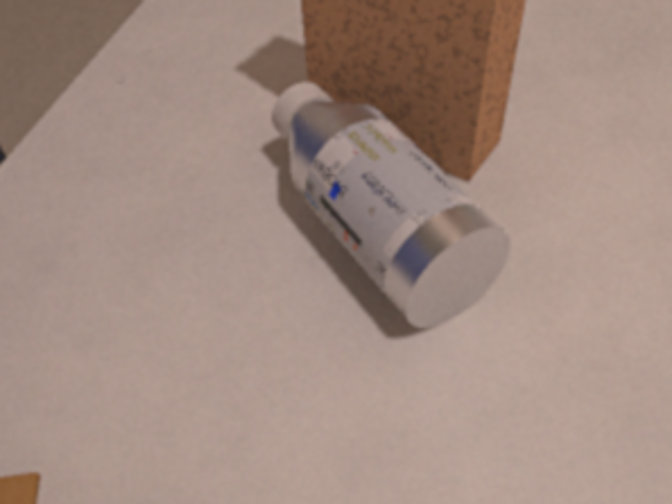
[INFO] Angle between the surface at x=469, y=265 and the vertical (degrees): 0
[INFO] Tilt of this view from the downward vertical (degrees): 41
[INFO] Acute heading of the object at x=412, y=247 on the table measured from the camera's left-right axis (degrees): 58
